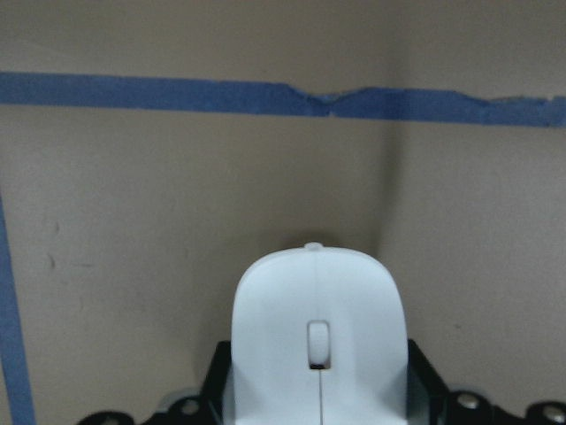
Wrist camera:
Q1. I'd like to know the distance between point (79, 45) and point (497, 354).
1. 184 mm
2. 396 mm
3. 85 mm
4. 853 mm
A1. 1

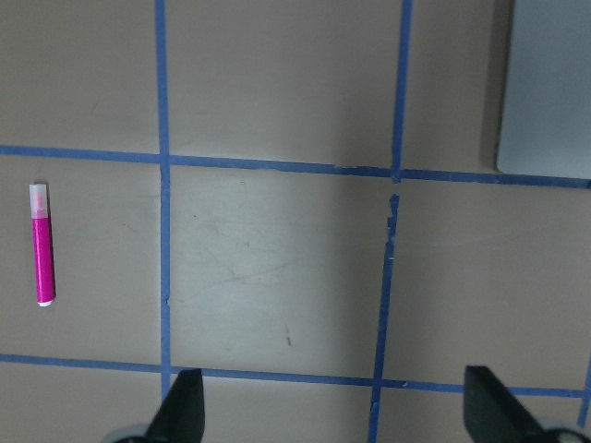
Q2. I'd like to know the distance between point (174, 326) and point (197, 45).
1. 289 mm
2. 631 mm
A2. 1

